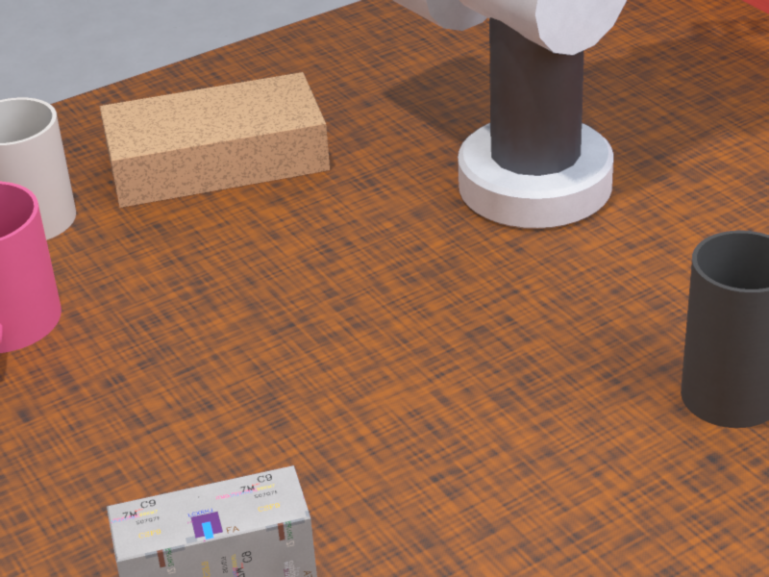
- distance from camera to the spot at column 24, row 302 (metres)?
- 1.11 metres.
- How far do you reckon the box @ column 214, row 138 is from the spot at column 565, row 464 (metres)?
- 0.43 metres.
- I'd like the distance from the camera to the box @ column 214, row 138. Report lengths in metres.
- 1.26 metres.
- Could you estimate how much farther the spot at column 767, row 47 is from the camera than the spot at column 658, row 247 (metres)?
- 0.24 metres.
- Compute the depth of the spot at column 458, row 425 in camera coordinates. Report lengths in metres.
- 1.04 metres.
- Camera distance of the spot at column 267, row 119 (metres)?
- 1.28 metres.
